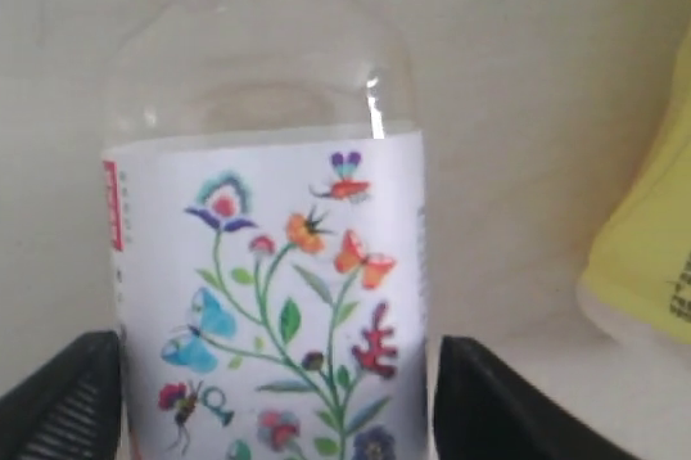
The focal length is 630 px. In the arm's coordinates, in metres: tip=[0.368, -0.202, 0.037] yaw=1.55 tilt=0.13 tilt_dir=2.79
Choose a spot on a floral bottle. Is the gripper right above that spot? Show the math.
Floral bottle: pixel (269, 320)
Going straight down, the gripper lands at: (287, 381)
Error right in the picture ≈ -0.004 m
Error up in the picture ≈ 0.016 m
Picture right, in the arm's axes = (cos(yaw), sin(yaw)) = (cos(1.55), sin(1.55)) = (0.021, 1.000)
Picture up, in the arm's axes = (-sin(yaw), cos(yaw)) = (-1.000, 0.021)
Move = error right × picture right + error up × picture up = -0.004 × (0.021, 1.000) + 0.016 × (-1.000, 0.021) = (-0.016, -0.004) m
New position = tip + move = (0.368, -0.202) + (-0.016, -0.004) = (0.352, -0.206) m
Length of the move = √((-0.016)² + (-0.004)²) = 0.016 m
Lined up (within 0.02 m)? 0.016 < 0.02, so yes
